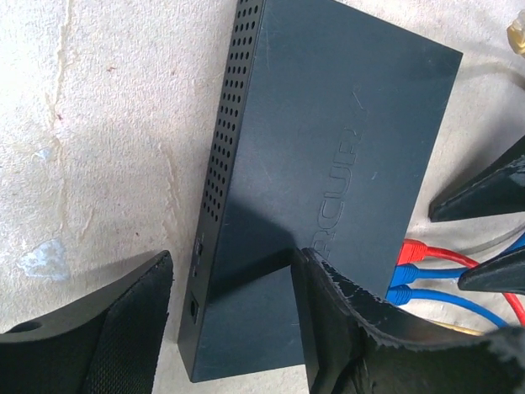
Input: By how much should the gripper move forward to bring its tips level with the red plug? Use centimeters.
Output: 2.9cm
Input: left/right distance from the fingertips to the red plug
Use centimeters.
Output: Right by 9.4cm
